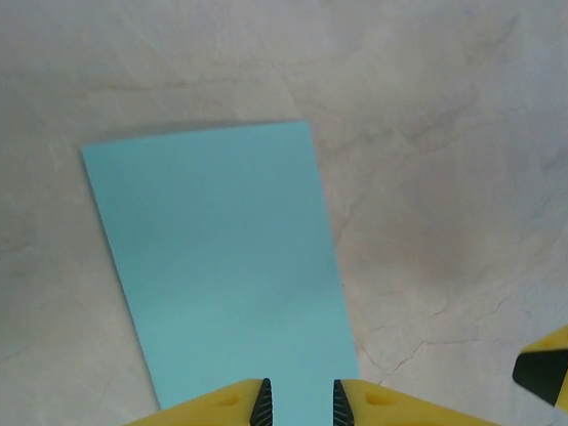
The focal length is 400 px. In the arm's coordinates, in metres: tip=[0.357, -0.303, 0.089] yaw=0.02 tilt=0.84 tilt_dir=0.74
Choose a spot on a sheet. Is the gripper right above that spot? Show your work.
Sheet: pixel (222, 277)
Where the gripper would land: (181, 353)
Offset right in the picture ≈ 0.016 m
Offset up in the picture ≈ 0.028 m
Picture right, in the arm's axes = (cos(yaw), sin(yaw)) = (cos(0.02), sin(0.02)) = (1.000, 0.020)
Picture up, in the arm's axes = (-sin(yaw), cos(yaw)) = (-0.020, 1.000)
Move = offset right * picture right + offset up * picture up = 0.016 * (1.000, 0.020) + 0.028 * (-0.020, 1.000) = (0.015, 0.028) m
Goal = tip + move = (0.357, -0.303) + (0.015, 0.028) = (0.372, -0.275) m
Distance to move = sqrt(0.015^2 + 0.028^2) = 0.032 m
Lined up (within 0.02 m)? 0.032 >= 0.02, so no
